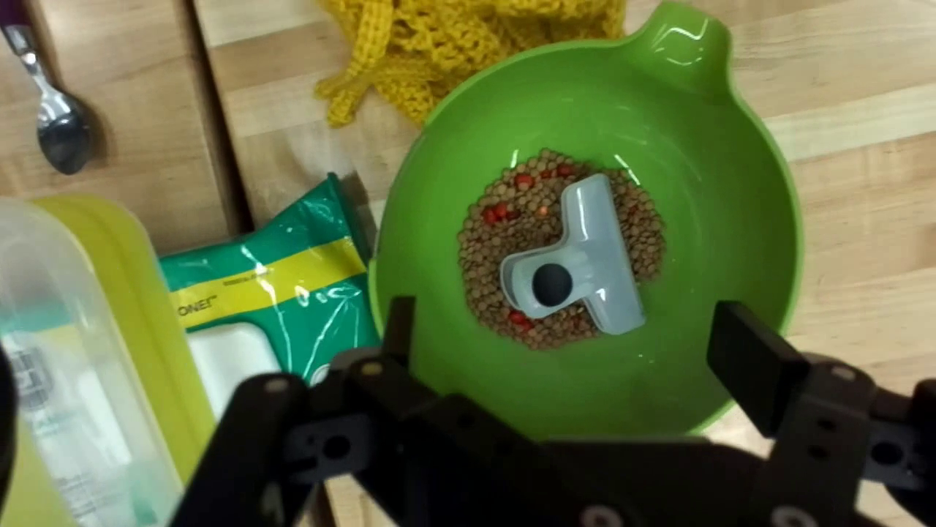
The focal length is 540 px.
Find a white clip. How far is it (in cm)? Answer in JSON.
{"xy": [586, 256], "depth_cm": 28.2}
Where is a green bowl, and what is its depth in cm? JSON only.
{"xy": [738, 190], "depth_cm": 25.8}
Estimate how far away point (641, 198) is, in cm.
30.3
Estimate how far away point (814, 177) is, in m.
0.31
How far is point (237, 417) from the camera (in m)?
0.10
